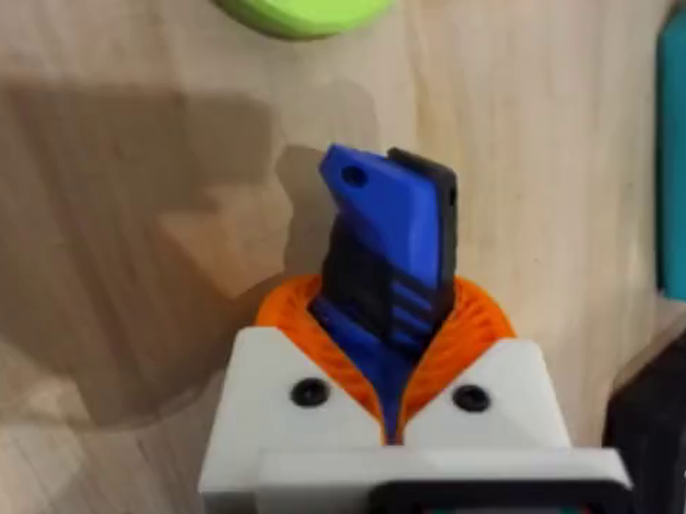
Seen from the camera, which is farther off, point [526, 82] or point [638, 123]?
Point [638, 123].

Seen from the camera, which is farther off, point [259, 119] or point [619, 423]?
Point [619, 423].

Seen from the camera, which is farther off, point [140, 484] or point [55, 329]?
Point [140, 484].

